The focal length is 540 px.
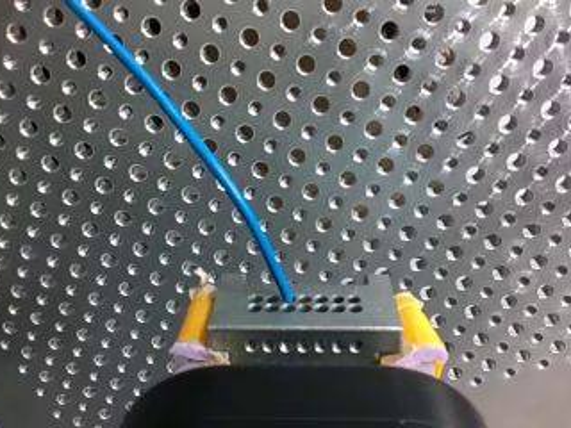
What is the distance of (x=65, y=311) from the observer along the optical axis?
32.1cm

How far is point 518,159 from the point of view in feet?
0.884

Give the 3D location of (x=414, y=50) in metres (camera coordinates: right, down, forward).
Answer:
(0.059, -0.075, 0.247)

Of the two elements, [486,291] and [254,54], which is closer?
[254,54]

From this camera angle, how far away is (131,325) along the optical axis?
0.320 m

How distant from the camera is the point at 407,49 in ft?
0.807

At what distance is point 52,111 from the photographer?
10.60 inches

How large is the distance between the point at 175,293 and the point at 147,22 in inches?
5.72

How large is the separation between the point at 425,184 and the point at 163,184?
0.136 m

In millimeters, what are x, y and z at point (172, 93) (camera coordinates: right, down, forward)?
(-54, -58, 262)

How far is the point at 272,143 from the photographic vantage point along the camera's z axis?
0.897ft

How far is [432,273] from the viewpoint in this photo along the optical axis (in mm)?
293

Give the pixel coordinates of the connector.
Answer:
[306,312]

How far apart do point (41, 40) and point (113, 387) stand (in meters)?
0.209

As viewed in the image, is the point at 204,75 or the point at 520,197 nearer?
the point at 204,75

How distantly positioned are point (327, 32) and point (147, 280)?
166 mm

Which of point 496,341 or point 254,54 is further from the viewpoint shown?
point 496,341

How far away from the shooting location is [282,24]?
0.246 meters
